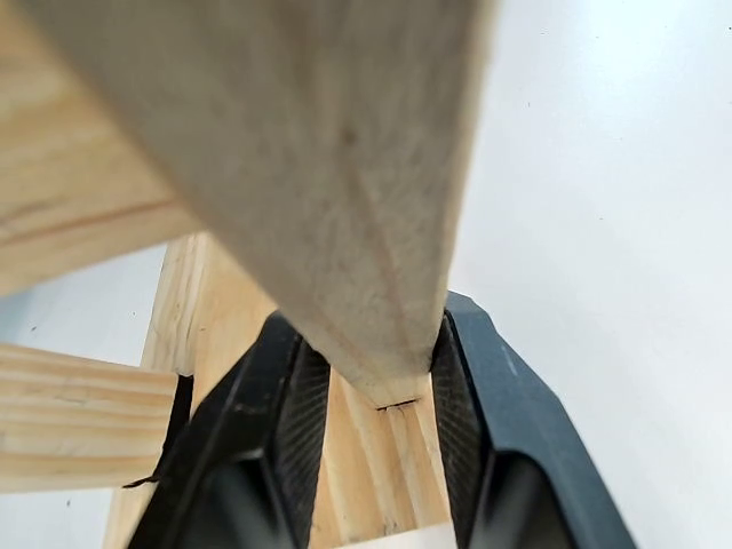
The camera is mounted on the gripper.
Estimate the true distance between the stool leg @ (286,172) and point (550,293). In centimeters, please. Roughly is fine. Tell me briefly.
13 cm
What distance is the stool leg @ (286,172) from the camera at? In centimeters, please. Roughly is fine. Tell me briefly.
Somewhere near 4 cm.
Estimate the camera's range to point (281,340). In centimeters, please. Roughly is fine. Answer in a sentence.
That's 7 cm.
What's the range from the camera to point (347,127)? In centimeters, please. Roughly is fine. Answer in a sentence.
The depth is 4 cm.
